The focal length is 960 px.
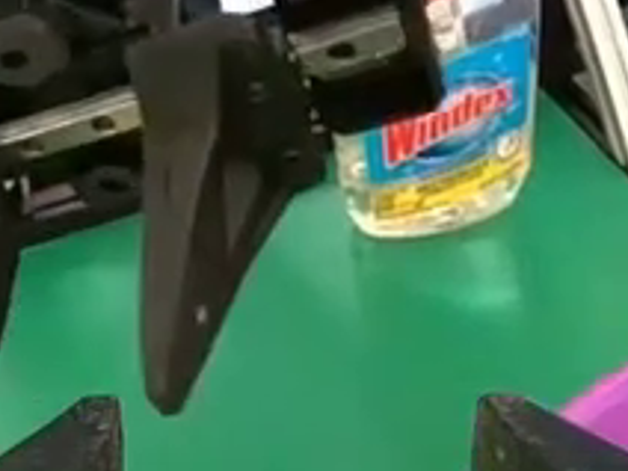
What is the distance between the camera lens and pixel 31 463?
82 mm

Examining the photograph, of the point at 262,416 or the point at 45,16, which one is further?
the point at 262,416

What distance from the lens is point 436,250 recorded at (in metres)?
0.537

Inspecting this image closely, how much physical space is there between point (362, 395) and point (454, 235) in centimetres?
11.9

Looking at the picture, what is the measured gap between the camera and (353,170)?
516 millimetres

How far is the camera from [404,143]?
494 mm

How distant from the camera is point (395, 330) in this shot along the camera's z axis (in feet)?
1.636

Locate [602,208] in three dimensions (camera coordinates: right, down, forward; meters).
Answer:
(0.154, -0.014, 0.549)

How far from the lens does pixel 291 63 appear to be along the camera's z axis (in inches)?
8.60

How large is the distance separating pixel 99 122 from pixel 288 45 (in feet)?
0.174

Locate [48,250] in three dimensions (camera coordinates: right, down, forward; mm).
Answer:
(-161, 9, 563)

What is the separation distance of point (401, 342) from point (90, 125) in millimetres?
287

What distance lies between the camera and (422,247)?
54.0cm

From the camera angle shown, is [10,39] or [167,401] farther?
[10,39]

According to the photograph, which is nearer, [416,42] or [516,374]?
[416,42]

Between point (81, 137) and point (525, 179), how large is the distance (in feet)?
1.240

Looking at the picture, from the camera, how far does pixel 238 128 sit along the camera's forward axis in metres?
0.210

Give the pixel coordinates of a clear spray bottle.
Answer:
(445, 31)
